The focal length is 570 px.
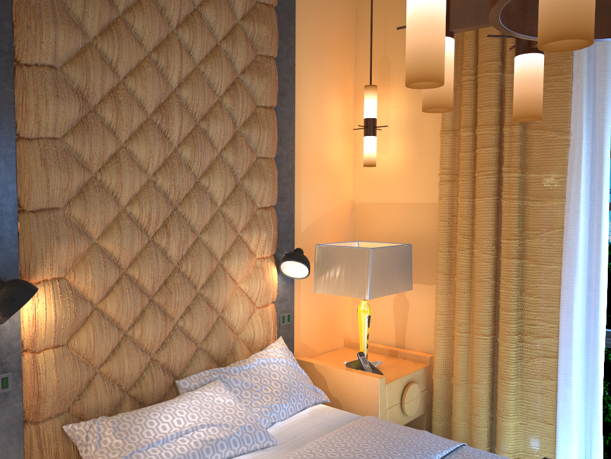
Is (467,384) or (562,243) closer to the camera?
(562,243)

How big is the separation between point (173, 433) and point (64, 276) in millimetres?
821

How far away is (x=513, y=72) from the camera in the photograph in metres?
3.18

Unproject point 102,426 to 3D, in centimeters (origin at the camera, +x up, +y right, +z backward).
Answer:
(-84, -87, -240)

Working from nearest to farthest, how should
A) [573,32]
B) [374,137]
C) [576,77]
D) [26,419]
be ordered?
[573,32]
[26,419]
[576,77]
[374,137]

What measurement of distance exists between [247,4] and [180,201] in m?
1.18

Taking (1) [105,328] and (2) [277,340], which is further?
(2) [277,340]

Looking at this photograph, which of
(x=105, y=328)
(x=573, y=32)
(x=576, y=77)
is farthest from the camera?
(x=576, y=77)

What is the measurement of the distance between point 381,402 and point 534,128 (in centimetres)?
176

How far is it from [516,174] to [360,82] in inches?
55.5

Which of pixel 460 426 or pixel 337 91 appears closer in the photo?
pixel 460 426

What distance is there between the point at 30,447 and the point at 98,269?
0.78 meters

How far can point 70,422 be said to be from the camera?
2448 mm

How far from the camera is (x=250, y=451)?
254 centimetres

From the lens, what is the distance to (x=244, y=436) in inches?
99.6

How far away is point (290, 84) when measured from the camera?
11.5 ft

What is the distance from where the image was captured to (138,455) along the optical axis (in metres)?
2.27

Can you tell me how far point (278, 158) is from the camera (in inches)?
136

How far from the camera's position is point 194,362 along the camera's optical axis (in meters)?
2.96

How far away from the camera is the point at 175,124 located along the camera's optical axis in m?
2.79

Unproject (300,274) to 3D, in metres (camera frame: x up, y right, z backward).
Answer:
(-0.27, -0.03, -3.48)

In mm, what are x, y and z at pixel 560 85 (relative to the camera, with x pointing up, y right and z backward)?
(772, 1369, -3053)

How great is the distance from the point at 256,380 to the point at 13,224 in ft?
4.75
